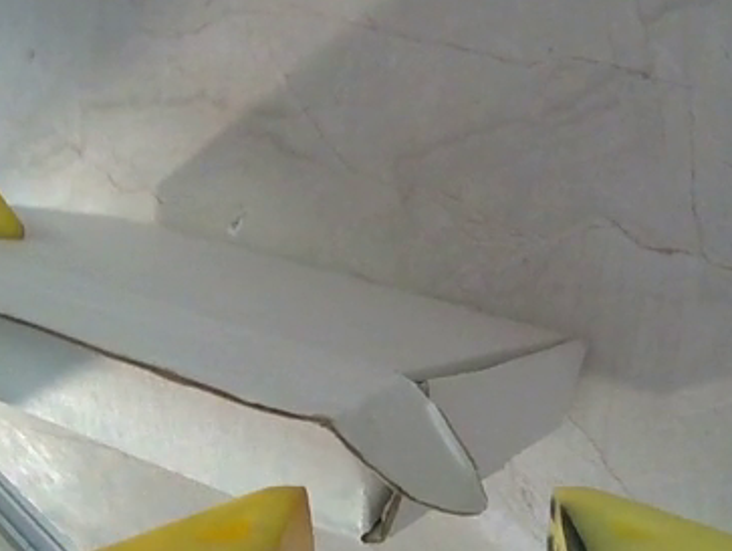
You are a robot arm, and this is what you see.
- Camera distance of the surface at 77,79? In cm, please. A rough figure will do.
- About 35 cm.
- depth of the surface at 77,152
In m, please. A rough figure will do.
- 0.35 m from the camera.
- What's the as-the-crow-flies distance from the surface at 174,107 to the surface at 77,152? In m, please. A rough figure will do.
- They're about 0.06 m apart.
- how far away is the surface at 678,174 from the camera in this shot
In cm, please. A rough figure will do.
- Approximately 23 cm.
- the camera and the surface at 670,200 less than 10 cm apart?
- no
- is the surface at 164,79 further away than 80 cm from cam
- no
